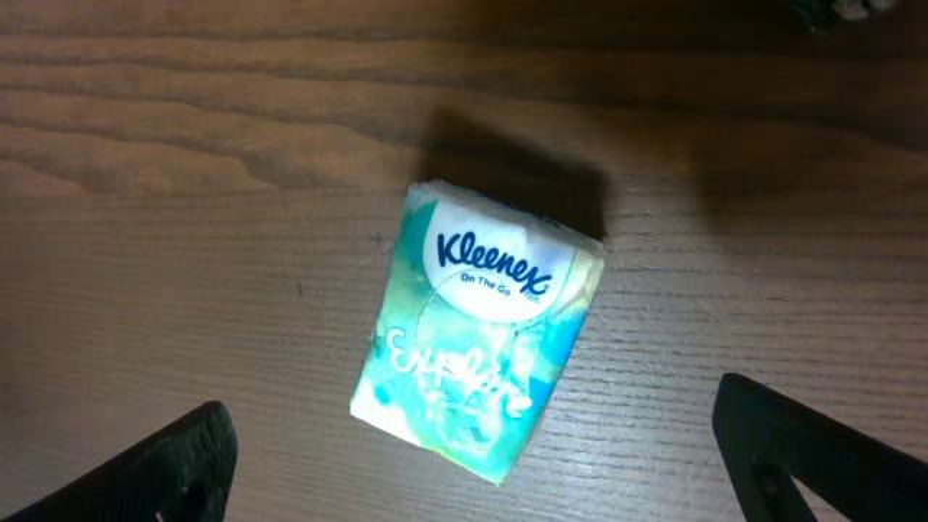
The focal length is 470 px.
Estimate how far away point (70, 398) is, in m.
0.225
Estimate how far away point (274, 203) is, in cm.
16.1
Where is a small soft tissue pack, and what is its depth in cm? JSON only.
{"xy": [495, 270], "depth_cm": 11.2}
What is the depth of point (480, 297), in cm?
11.4
